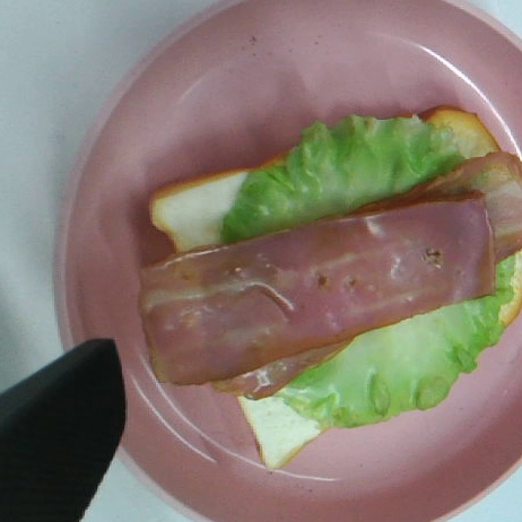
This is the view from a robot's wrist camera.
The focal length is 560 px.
**Poking the lettuce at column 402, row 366 so it drifts away from the bacon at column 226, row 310: left or right side, as the camera sees it?**
left

**If you listed the objects in the order a Hebrew reader scans a line, which comes first, the bacon or the lettuce?**
the lettuce

